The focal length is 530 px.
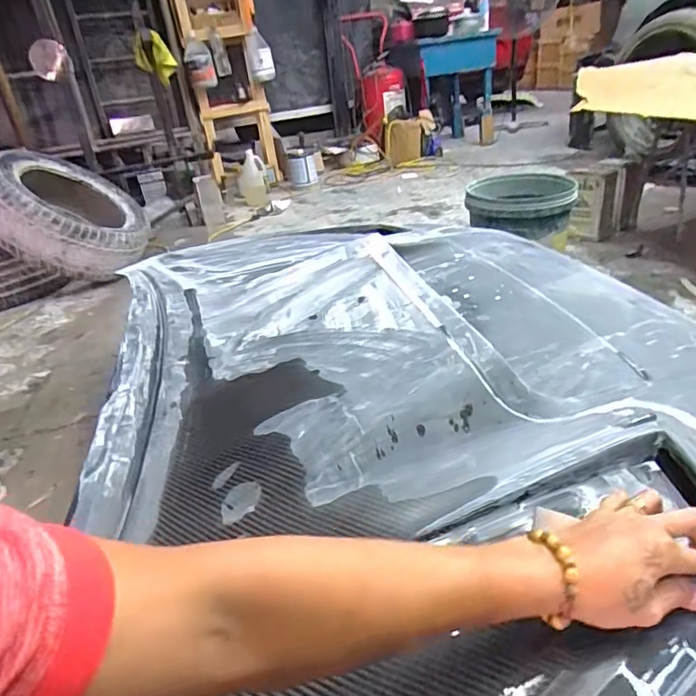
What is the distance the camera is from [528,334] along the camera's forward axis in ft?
2.547

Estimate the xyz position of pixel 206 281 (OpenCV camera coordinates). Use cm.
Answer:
(-30.5, -14.5, 114.0)

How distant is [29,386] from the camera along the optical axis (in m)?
1.453

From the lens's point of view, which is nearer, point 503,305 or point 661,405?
point 661,405

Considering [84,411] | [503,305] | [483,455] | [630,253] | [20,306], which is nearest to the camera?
[483,455]

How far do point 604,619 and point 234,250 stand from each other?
3.692 feet

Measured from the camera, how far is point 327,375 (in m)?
0.674

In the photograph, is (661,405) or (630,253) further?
(630,253)

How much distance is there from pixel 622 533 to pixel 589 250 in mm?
1677

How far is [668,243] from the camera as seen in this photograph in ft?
5.754

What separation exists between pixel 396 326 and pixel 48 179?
1.953 m

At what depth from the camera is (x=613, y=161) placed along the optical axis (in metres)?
1.923

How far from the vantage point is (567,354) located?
28.17 inches

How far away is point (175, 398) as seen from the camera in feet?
2.407

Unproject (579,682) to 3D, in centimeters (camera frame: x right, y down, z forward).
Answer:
(16.5, 23.9, 37.6)

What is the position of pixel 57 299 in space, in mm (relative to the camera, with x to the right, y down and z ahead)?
(-1088, -180, 1973)

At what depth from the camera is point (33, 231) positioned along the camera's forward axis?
1.814 meters

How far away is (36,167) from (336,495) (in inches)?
80.95

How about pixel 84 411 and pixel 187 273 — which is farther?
pixel 84 411

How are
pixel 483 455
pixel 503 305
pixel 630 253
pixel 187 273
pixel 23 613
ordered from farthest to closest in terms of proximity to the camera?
pixel 630 253 > pixel 187 273 > pixel 503 305 > pixel 483 455 > pixel 23 613

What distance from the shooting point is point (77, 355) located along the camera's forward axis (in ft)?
5.299

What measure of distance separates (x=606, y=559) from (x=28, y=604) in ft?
1.196

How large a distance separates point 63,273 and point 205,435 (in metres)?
1.611
